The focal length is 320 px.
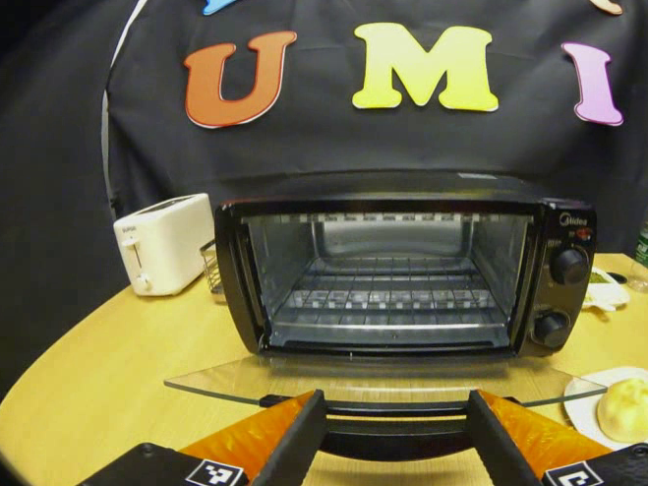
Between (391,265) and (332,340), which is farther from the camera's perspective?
(391,265)

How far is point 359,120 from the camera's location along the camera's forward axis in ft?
2.072

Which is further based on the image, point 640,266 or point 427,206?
point 640,266

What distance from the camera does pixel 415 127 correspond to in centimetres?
61.3

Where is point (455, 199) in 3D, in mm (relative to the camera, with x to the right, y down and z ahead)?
(94, -38, 212)

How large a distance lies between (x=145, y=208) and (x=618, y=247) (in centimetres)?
130.8

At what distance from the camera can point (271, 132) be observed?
2.201 feet

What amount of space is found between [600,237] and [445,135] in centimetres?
50.3

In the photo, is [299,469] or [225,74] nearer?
[299,469]

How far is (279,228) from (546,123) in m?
0.646

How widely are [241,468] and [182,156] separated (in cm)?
80.2

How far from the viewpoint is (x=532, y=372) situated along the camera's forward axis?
0.728 ft

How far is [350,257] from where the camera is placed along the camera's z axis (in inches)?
17.34

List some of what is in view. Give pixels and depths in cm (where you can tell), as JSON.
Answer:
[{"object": "round wooden table", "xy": [93, 384]}, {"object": "bun", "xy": [632, 408], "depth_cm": 11.3}, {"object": "black electric oven", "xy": [408, 266]}, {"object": "dark handle", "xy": [390, 432], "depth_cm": 11.8}, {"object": "white toaster", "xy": [165, 241], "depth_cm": 46.6}]

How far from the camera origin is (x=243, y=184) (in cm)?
71.2

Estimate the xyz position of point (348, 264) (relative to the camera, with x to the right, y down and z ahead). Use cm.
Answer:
(3.3, 3.3, 42.9)

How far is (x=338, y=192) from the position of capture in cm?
24.8

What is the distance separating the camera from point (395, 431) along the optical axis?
0.386 feet
